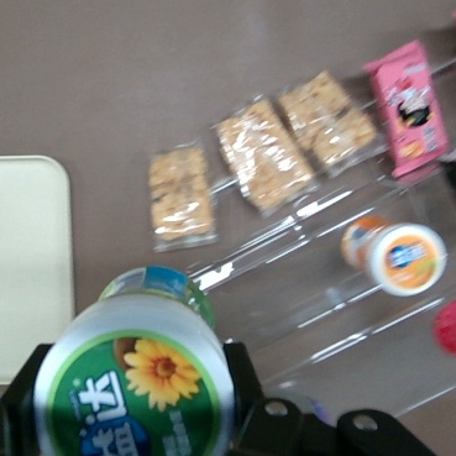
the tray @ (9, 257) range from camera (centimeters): 55
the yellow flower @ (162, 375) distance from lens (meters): 0.12
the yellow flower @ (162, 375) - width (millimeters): 18
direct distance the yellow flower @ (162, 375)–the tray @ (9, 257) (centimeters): 47
